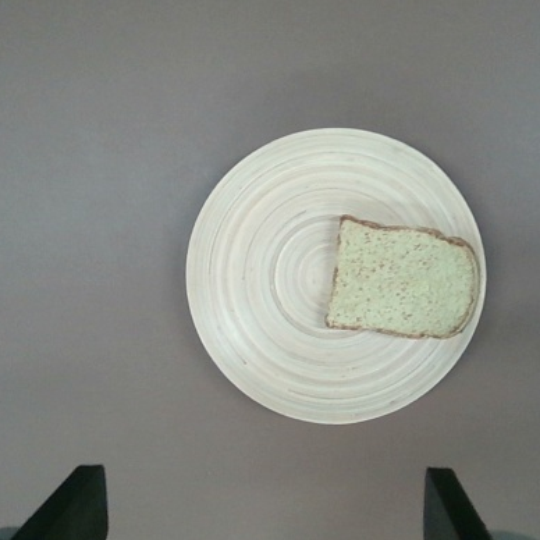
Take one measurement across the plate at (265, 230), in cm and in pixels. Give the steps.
Real size ~ 30.2 cm
Edge pixels: (336, 130), (336, 423)
Size in pixels = 423 - 130 = 293 px
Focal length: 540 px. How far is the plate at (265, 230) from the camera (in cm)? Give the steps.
Depth = focal length * real size / size in pixels = 540 * 30.2 / 293 = 55.7 cm
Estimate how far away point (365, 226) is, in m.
0.54
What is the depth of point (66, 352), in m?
0.61
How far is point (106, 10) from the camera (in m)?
0.56
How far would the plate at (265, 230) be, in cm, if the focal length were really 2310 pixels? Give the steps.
Depth = focal length * real size / size in pixels = 2310 * 30.2 / 293 = 238.1 cm
